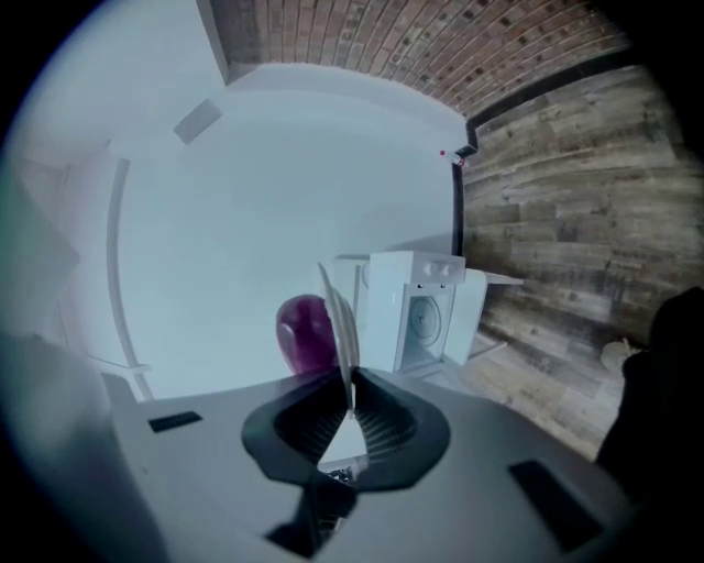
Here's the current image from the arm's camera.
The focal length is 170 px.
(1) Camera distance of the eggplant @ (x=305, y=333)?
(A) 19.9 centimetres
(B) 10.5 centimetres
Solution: (B) 10.5 centimetres
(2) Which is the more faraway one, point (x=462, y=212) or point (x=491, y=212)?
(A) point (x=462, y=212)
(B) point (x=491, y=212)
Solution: (A) point (x=462, y=212)
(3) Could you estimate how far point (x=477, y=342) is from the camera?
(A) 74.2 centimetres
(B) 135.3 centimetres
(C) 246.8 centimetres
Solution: (A) 74.2 centimetres
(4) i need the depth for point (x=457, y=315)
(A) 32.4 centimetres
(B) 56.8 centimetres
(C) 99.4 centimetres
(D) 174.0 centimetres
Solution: (B) 56.8 centimetres
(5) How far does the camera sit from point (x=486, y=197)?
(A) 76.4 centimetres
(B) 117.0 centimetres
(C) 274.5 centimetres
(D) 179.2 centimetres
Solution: (A) 76.4 centimetres
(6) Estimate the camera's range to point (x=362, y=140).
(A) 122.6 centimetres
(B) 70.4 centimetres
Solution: (B) 70.4 centimetres
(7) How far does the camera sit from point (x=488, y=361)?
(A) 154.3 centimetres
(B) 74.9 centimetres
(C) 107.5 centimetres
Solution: (B) 74.9 centimetres
